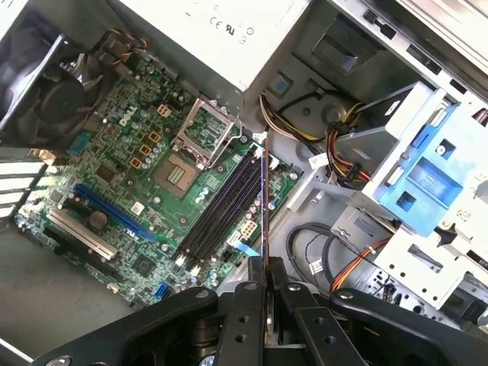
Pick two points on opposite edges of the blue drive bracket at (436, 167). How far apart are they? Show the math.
Actual span ≈ 8.2 cm
Opposite edges: (399, 219), (472, 119)
Apparent span = sqrt((472 - 399)^2 + (219 - 119)^2) = 124 px
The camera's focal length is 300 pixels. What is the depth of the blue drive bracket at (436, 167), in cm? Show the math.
Distance = focal length * actual span / apparent span = 300 * 8.2 / 124 = 19.8 cm
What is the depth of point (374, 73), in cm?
25.1
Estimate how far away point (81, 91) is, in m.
0.26
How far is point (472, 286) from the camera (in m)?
0.23
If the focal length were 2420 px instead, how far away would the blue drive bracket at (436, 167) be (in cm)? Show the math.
Distance = focal length * actual span / apparent span = 2420 * 8.2 / 124 = 160.0 cm
